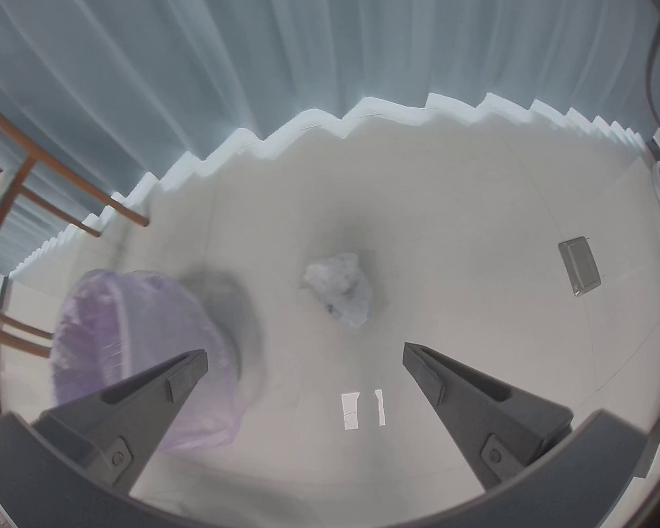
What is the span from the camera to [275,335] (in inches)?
14.12

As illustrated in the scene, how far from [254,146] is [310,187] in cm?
26.6

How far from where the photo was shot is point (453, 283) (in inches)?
13.73

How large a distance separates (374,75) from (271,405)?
0.763m

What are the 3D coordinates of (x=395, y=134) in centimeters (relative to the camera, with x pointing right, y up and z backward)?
(17.6, 32.8, -48.6)

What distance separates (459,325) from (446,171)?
1.074 ft

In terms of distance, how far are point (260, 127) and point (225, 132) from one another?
5.41 inches

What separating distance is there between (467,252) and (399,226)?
0.455ft

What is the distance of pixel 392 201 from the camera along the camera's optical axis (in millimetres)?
420

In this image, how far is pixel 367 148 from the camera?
48.0 cm

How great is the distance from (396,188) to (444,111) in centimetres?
34.9

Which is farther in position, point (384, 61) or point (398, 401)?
point (384, 61)

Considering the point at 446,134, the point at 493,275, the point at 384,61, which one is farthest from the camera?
the point at 446,134

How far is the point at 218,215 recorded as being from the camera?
473 mm

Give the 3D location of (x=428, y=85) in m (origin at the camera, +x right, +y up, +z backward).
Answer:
(0.262, 0.439, -0.408)

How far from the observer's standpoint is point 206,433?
178mm

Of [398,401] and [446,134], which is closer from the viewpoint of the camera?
[398,401]

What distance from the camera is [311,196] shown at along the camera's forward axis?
0.451m

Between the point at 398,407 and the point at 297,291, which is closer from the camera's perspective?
the point at 398,407

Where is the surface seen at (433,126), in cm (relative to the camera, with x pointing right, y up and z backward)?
(28.7, 35.9, -48.1)

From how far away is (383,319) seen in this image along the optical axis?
0.346 meters

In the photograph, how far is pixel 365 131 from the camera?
503 millimetres

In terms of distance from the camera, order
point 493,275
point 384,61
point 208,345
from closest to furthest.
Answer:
point 208,345 < point 493,275 < point 384,61
